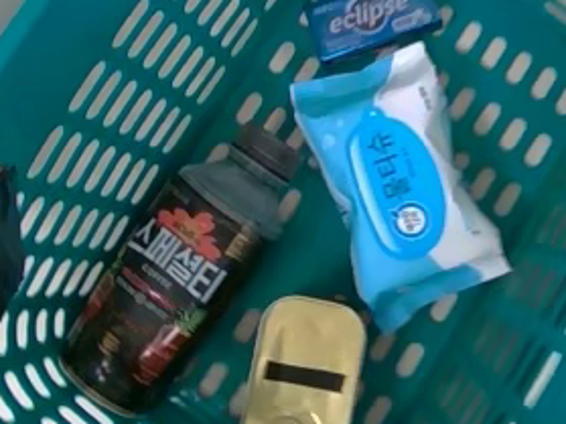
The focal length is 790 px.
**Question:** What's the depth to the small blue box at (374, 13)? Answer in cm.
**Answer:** 47.0 cm

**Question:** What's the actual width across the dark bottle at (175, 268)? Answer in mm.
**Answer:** 59 mm

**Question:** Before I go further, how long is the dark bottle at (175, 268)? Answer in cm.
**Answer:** 16.1 cm

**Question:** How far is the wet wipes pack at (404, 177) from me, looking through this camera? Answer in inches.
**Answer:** 16.5 in

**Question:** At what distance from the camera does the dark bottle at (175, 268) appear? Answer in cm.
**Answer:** 40.6 cm

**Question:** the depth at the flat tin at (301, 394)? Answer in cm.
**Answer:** 41.5 cm

